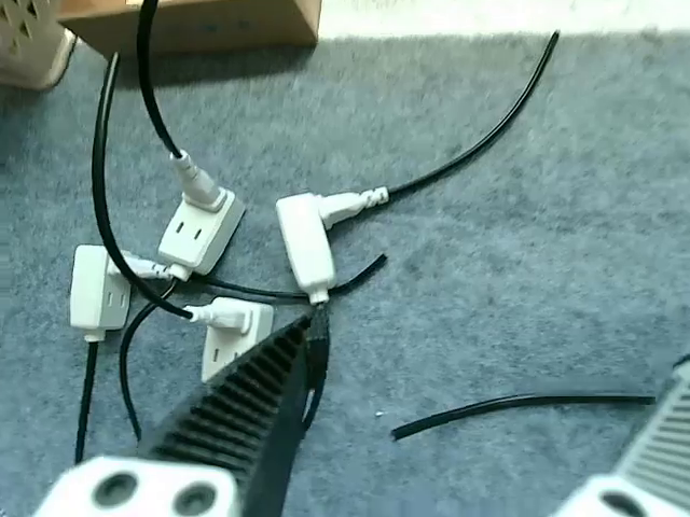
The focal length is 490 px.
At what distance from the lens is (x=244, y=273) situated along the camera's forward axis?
277 millimetres

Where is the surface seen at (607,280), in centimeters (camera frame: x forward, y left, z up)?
(22.5, -12.1, -1.0)

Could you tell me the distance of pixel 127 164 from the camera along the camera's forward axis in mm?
313

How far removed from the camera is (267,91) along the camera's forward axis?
0.29m

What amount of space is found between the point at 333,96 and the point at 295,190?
0.193 feet

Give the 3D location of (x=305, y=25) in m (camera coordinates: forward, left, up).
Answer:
(0.278, 0.022, 0.132)

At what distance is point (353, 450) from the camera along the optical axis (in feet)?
0.80

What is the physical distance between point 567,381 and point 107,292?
24.3cm

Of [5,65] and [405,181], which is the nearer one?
[405,181]

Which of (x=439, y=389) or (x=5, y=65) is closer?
(x=439, y=389)

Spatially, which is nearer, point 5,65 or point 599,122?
point 599,122

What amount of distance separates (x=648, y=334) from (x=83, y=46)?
0.39m

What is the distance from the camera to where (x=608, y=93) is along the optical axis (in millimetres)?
241

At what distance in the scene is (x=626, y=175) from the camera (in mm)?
231

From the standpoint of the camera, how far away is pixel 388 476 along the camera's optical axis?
0.24m

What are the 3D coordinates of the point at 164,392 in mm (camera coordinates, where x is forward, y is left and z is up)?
(278, 103, -77)

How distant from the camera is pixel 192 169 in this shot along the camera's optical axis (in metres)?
0.24

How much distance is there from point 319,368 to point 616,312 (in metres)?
0.17

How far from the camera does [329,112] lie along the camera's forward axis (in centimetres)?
28.0

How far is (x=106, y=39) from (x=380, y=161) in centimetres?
18.7

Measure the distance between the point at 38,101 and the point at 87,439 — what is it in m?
0.23

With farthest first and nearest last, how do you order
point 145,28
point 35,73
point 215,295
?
point 35,73 > point 215,295 > point 145,28

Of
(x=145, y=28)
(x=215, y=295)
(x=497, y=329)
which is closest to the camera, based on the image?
(x=145, y=28)
